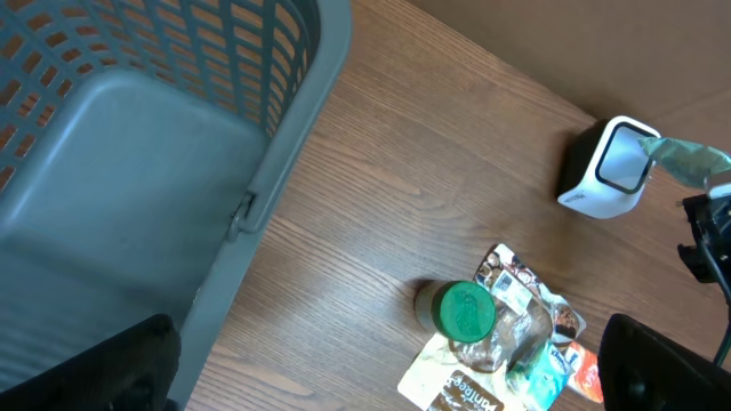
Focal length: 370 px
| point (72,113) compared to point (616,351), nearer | Point (616,351). |
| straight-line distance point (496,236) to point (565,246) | 11.2 centimetres. |
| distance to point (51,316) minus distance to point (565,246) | -15.8 centimetres. |
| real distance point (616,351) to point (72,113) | 53.2 centimetres. |
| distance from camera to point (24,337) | 37.0 centimetres. |
